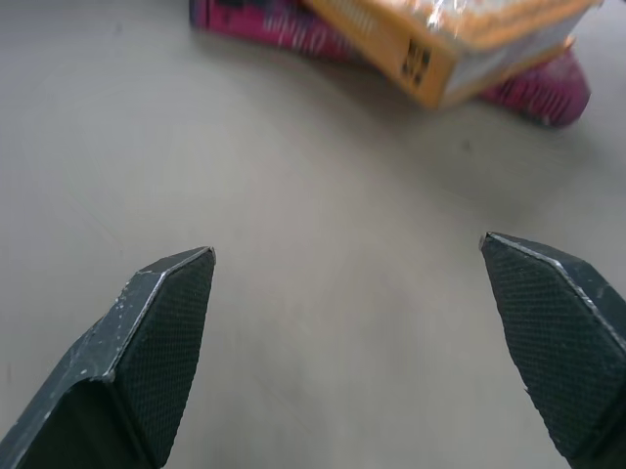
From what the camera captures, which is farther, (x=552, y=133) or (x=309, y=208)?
(x=552, y=133)

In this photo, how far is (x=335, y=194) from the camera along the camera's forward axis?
0.572ft

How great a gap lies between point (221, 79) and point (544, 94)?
18.9 centimetres

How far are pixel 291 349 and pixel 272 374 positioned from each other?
0.01 meters

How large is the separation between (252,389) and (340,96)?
0.543 feet

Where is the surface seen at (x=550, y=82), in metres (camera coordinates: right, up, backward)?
(0.142, 0.093, -0.228)

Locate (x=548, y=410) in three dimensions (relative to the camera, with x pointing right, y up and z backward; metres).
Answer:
(0.046, -0.034, -0.075)

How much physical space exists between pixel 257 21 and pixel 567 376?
22.8 cm

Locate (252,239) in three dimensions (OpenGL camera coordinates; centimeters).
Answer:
(-2.3, -0.1, -15.0)

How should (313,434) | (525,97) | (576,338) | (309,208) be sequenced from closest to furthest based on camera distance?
1. (576,338)
2. (313,434)
3. (309,208)
4. (525,97)

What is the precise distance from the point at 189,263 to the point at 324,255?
75 mm

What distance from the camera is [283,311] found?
135 mm

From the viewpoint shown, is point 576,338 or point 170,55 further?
point 170,55

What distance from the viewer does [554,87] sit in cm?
22.8

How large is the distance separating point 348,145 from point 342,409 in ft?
0.41

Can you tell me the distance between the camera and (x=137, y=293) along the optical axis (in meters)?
0.07

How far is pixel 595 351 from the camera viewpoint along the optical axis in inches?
2.41

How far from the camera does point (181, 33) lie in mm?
216

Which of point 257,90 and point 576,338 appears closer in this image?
point 576,338

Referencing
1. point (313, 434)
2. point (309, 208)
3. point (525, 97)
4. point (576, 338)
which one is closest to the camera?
point (576, 338)

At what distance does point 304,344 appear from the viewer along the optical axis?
0.425ft

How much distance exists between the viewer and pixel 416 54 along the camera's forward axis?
0.18 m

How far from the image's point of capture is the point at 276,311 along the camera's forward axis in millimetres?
134
